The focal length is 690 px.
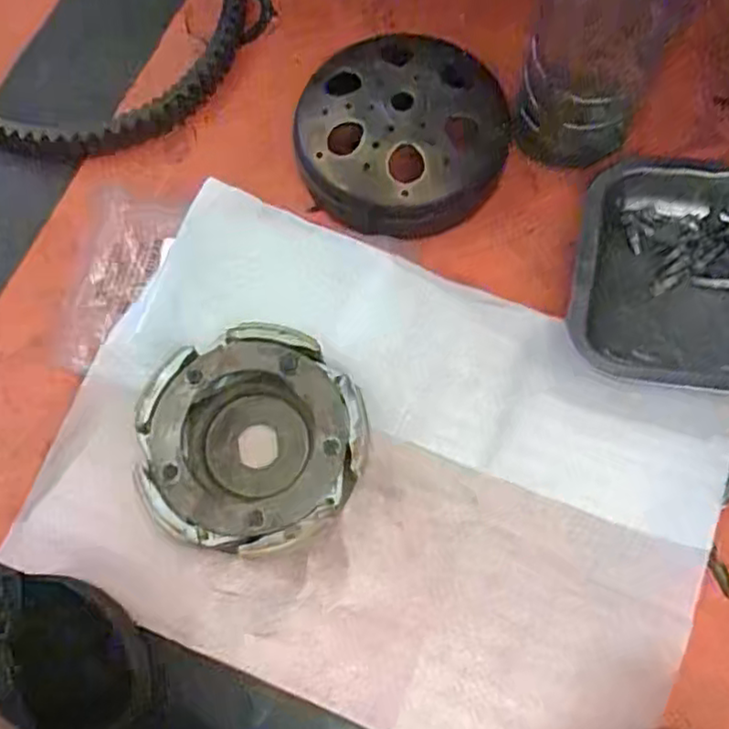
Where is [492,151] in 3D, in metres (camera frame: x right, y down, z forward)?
(0.093, -0.155, 0.500)

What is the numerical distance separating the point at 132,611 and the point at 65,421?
0.441 feet

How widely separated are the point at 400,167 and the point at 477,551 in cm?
26.2

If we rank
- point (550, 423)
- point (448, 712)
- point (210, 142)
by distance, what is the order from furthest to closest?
point (210, 142), point (550, 423), point (448, 712)

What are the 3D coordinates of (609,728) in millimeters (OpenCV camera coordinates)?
(137, 203, 384)

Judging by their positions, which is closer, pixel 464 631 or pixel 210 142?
pixel 464 631

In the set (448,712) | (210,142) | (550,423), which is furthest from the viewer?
(210,142)

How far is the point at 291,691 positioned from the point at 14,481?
22.6cm

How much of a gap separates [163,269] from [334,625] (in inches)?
10.49

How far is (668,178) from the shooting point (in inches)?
19.54

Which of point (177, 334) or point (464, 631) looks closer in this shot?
point (464, 631)

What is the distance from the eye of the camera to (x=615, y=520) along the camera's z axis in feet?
1.407

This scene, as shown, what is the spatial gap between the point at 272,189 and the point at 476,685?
380mm

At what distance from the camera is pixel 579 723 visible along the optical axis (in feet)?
1.266

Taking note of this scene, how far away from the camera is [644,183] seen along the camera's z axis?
0.498m

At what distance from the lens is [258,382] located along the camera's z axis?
0.448 m

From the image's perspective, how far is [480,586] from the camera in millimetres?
419

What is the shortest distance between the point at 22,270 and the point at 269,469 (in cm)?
24.7

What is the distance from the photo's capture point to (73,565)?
1.410ft

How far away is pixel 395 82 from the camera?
49.1cm

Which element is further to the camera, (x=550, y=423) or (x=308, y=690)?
(x=550, y=423)

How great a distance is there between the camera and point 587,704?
1.277 feet

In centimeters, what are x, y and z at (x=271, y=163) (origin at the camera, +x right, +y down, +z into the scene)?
(-7.1, -15.5, 53.1)
